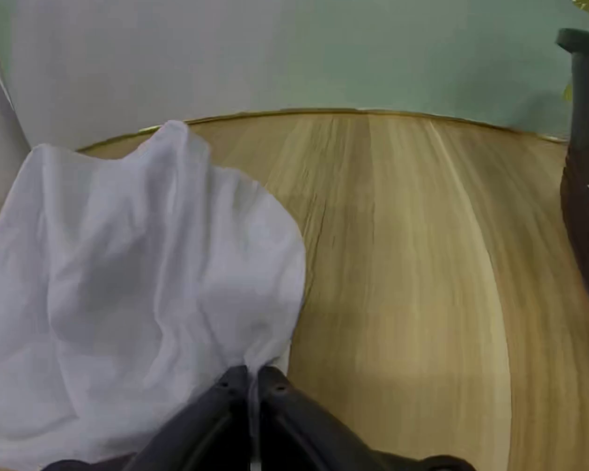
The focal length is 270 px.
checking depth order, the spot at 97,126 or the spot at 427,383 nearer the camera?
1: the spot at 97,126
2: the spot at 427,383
2: the spot at 427,383

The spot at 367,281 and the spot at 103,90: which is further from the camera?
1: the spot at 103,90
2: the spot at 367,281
1: the spot at 103,90

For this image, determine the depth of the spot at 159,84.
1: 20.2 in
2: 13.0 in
2: 13.0 in

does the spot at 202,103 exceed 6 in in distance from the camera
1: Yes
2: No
1: Yes

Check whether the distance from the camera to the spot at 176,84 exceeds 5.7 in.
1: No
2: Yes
2: Yes

